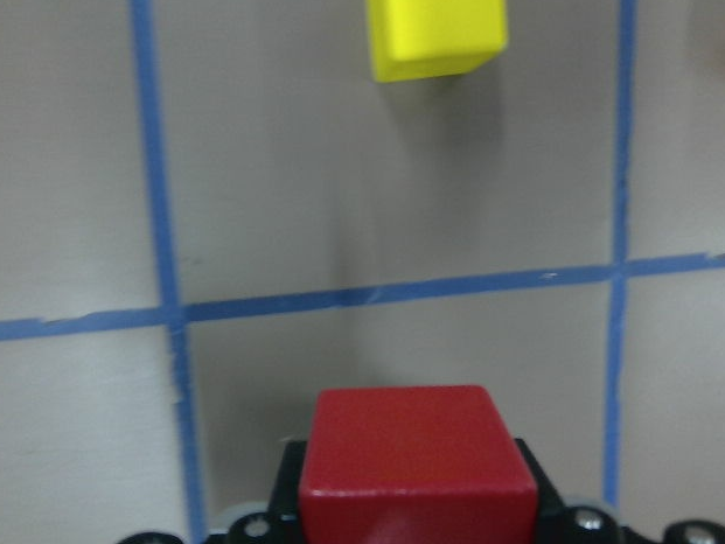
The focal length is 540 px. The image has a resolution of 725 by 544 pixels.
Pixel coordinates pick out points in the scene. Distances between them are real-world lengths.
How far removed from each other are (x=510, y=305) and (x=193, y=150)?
0.606ft

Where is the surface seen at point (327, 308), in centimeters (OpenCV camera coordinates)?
(-1.8, 1.9, 28.5)

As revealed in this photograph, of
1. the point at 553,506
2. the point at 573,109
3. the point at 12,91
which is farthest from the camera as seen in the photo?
the point at 573,109

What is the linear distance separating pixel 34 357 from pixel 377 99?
0.704ft

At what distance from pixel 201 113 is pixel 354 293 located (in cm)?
11.7

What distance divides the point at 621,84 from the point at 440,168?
107 millimetres

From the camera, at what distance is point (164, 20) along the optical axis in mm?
254

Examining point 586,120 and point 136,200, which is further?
point 586,120

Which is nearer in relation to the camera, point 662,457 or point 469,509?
point 469,509

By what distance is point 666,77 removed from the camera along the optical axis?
290 mm

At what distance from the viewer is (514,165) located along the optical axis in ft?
0.940

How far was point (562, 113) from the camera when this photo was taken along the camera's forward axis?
286mm

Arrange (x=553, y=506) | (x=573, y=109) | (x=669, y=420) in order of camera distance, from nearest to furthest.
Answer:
(x=553, y=506) < (x=573, y=109) < (x=669, y=420)

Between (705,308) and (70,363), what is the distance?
13.79 inches

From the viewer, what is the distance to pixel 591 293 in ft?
0.996

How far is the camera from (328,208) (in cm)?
27.7

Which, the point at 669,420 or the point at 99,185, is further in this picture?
the point at 669,420

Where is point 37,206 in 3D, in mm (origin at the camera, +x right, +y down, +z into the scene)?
(-156, -32, 259)

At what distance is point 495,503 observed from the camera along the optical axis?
114 mm

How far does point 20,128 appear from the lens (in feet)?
0.830

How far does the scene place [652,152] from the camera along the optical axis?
0.296 meters

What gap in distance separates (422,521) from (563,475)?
0.238m

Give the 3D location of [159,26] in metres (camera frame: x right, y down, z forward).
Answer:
(-0.095, -0.115, 0.254)
